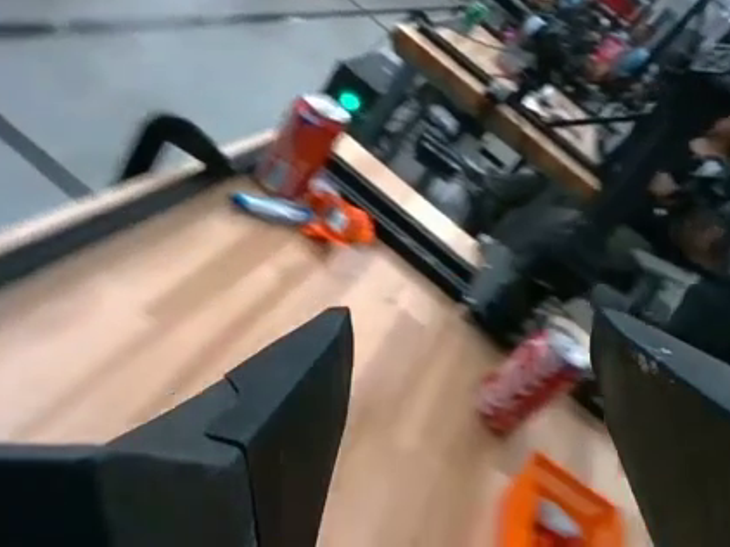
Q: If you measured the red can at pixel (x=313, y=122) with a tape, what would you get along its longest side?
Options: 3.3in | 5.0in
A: 5.0in
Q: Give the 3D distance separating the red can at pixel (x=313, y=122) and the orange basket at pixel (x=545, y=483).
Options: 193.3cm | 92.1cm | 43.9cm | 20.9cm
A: 43.9cm
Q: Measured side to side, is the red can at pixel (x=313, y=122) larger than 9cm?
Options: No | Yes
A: No
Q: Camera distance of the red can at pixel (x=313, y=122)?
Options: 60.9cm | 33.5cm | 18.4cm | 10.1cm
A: 60.9cm
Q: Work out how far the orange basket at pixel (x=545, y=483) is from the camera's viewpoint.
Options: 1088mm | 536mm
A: 536mm
